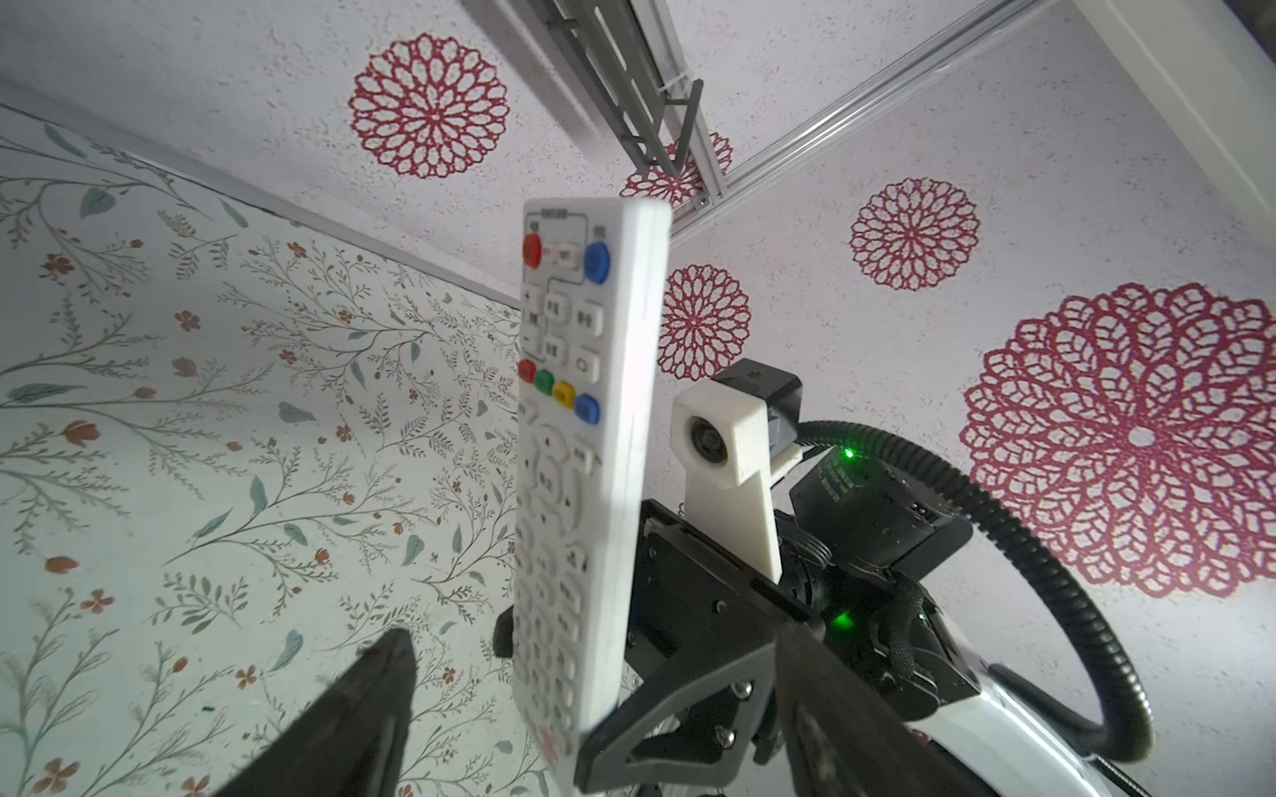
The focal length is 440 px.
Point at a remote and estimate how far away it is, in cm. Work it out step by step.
Location: (587, 427)
Opposite edges: (577, 753), (597, 198)
Size in pixels = √((597 − 577)² + (753 − 198)²) = 555 px
Physical size ≈ 15.1 cm
Distance from the camera = focal length × physical size / size in pixels = 440 × 15.1 / 555 = 12.0 cm
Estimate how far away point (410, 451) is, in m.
0.494
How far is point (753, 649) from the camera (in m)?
0.159
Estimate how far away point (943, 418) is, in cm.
68.3
